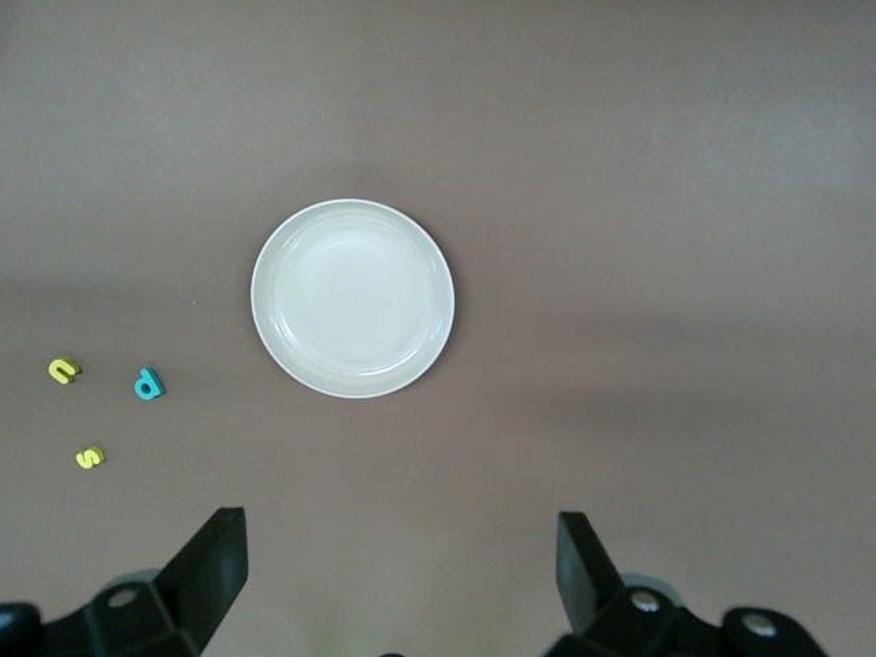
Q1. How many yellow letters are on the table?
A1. Two

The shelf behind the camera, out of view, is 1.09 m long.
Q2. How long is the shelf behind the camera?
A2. 1.09 m

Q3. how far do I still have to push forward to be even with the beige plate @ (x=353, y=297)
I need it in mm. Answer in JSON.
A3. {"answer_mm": 385}

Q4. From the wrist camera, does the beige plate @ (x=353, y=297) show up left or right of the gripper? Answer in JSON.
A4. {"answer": "left"}

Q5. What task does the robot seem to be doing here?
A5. Possibly putting letters on a plate

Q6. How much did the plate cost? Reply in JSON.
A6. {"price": null, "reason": "The photo can't show what the plate cost."}

